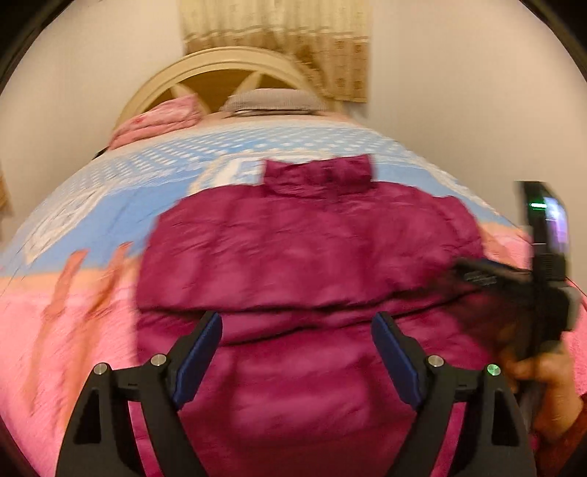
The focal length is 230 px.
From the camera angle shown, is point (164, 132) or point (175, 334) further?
point (164, 132)

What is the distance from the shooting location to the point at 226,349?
0.453 ft

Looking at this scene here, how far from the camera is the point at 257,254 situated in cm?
19.6

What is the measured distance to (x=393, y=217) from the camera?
0.840 ft

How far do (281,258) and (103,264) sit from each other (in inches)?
9.18

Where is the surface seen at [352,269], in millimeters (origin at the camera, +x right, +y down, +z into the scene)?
(49, 16, 182)

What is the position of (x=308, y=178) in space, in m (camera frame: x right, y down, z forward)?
(0.020, -0.100, 0.298)

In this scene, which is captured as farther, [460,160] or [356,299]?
[460,160]

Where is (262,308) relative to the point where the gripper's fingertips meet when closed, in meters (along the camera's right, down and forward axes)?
(-0.022, 0.006, 0.023)

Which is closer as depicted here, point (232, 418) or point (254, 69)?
point (232, 418)

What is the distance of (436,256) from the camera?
0.195m

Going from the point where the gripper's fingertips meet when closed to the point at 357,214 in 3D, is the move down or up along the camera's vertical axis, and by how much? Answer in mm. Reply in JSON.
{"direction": "up", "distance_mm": 79}

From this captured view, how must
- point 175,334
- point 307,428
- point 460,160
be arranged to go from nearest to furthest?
point 307,428, point 175,334, point 460,160

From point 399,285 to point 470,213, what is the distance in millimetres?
201

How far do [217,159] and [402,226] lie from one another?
0.425 metres

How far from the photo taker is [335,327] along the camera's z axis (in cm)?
15.7

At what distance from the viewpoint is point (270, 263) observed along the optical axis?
18.8cm

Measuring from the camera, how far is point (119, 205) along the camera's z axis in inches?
12.59

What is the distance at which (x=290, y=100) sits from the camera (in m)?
1.118

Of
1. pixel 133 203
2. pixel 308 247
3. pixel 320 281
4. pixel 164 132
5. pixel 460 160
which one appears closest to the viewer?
pixel 320 281

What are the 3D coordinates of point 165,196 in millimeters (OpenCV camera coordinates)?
(-224, -93, 335)

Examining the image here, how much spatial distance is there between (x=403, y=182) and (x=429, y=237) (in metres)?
0.227

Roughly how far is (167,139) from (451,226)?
101.8 centimetres

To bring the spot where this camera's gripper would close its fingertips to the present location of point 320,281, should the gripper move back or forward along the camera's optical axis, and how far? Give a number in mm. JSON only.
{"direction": "forward", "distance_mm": 41}

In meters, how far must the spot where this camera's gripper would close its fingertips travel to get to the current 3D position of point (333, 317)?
0.042

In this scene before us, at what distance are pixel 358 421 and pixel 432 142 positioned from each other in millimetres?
1835

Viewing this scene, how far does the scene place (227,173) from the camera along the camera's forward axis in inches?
15.86
